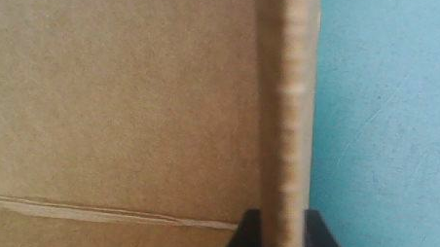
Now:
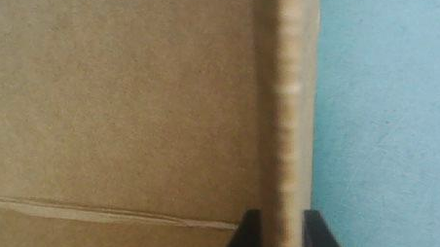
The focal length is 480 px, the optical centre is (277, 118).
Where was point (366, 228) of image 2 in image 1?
[356, 201]
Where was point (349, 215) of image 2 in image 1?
[340, 189]
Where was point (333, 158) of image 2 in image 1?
[324, 133]
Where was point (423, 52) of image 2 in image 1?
[416, 24]
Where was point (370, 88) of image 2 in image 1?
[362, 61]
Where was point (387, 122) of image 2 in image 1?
[379, 95]
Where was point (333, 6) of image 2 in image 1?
out of view
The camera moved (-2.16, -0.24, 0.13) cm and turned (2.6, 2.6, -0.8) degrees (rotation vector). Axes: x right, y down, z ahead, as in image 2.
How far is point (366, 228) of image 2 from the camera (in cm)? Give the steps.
In image 1: (356, 201)
Lens distortion: small
With the camera's turn undone = (356, 201) rotated by (-2.6, -2.6, 0.8) degrees = (333, 224)
Parallax in x = 333 - 366 = -33 px
Pixels from centre = 333 - 277 = 56 px
Depth = (focal length × move right - pixels from centre × move ahead) / parallax = (480 × (-2.16) - 56 × 0.13) / (-33) = (-1036.8 - 7.28) / (-33) = -1044.08 / (-33) = 31.6 cm
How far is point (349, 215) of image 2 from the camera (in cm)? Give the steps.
In image 1: (340, 189)
Lens distortion: small
With the camera's turn undone = (340, 189) rotated by (-2.6, -2.6, 0.8) degrees = (317, 212)
Parallax in x = 317 - 349 = -32 px
Pixels from centre = 317 - 277 = 40 px
Depth = (focal length × move right - pixels from centre × move ahead) / parallax = (480 × (-2.16) - 40 × 0.13) / (-32) = (-1036.8 - 5.2) / (-32) = -1042 / (-32) = 32.6 cm
